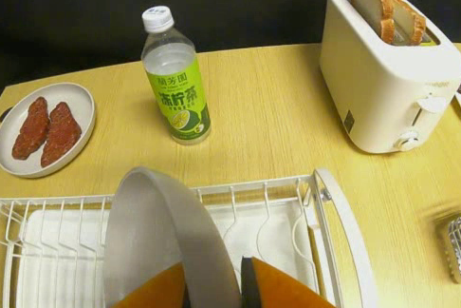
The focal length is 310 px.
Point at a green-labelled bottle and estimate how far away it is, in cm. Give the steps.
Location: (175, 77)
Opposite edges: (150, 83), (198, 66)
Size in the image = sqrt((198 - 150)**2 + (83 - 66)**2) = 51 px
Physical size ~ 5.7 cm
Depth = focal length * physical size / size in the image = 310 * 5.7 / 51 = 34.6 cm
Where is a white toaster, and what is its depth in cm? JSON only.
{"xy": [387, 77], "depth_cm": 28.3}
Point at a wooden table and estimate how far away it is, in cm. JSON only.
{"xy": [273, 116], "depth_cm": 45.7}
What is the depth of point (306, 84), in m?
0.493
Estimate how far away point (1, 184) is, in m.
0.415
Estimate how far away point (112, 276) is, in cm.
20.9
